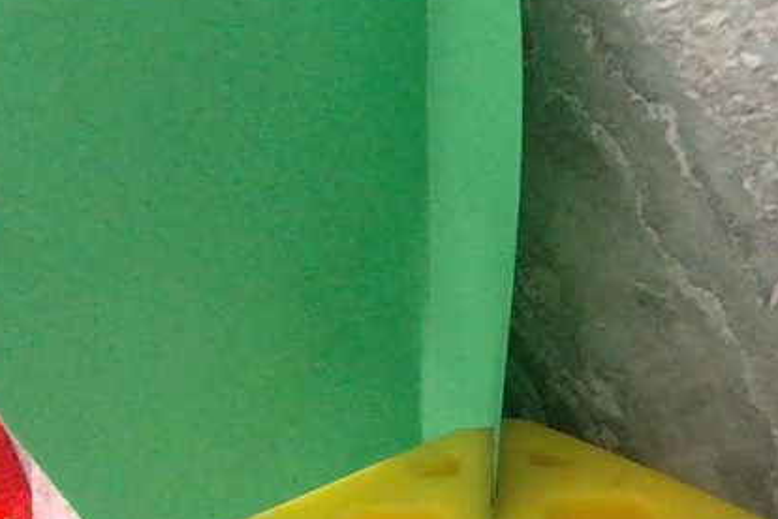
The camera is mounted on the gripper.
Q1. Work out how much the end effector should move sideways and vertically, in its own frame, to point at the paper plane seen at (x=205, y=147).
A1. left: 3.5cm, up: 3.8cm

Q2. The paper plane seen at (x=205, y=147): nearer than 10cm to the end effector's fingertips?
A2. yes

